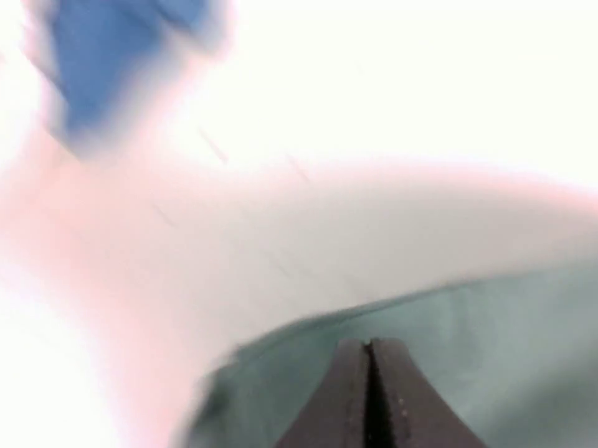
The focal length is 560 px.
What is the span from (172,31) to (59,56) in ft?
0.240

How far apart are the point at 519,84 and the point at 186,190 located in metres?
0.201

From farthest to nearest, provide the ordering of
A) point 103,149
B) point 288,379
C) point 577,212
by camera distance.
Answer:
point 103,149
point 288,379
point 577,212

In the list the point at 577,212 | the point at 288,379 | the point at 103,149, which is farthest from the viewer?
the point at 103,149

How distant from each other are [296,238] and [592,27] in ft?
0.552

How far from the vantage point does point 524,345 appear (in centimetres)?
22.4

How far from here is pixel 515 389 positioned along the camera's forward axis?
0.734 ft

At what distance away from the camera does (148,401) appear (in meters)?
0.338

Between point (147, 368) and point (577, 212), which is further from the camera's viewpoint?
point (147, 368)

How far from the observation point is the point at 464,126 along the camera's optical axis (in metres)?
0.255

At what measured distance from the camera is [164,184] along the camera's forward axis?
0.362m

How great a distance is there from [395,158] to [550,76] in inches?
3.06

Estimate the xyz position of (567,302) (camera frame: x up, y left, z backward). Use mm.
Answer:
(-31, -107, -216)

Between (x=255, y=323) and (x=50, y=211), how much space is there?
0.199 m

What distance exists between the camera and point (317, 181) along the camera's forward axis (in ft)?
0.974

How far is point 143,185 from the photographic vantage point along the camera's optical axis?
1.225ft

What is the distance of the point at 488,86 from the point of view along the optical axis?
0.252 m

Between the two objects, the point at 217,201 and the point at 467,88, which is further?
the point at 217,201

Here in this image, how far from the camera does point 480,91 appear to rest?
0.831 feet

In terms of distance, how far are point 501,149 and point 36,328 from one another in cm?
33.6

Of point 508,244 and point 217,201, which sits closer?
point 508,244

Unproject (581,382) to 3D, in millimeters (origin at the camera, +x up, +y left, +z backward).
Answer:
(-62, -110, -211)

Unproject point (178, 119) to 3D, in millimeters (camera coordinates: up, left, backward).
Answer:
(64, 73, -355)
